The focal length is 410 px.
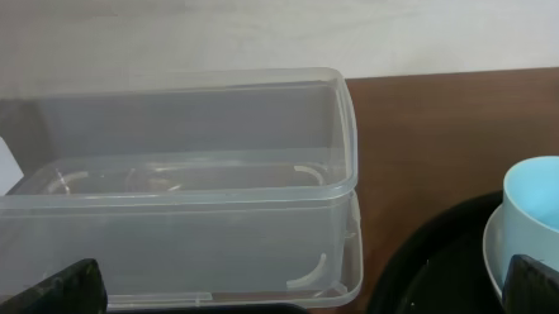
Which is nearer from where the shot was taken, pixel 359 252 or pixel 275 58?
pixel 359 252

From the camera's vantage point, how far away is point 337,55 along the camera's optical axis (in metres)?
0.601

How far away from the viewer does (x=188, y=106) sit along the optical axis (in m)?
0.422

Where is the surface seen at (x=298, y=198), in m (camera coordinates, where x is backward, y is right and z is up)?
(-0.239, 0.011, -0.023)

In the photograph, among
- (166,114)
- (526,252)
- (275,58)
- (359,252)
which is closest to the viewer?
(526,252)

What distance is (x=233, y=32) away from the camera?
0.587 m

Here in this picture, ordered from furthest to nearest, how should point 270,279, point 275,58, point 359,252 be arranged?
point 275,58 → point 359,252 → point 270,279

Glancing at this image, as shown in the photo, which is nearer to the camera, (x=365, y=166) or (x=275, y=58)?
(x=365, y=166)

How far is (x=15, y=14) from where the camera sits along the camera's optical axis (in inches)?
22.86

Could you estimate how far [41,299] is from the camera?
0.078 meters

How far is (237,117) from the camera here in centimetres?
42.4

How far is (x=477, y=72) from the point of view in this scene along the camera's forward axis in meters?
0.606

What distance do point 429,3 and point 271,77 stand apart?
304 millimetres

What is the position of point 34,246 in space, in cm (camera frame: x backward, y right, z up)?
(-28.5, -16.1, -5.9)

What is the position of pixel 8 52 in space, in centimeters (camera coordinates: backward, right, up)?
(-61.2, -39.2, 15.2)

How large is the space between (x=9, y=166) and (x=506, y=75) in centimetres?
63.3

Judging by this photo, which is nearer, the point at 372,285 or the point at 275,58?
the point at 372,285

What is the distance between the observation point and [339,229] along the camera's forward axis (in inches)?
10.24

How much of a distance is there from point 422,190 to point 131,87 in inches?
11.93

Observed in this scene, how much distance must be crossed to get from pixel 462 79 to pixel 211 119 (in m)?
0.385

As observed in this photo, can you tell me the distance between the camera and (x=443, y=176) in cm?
40.4

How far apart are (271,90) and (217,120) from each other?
2.71 inches

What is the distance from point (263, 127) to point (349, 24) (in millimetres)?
247
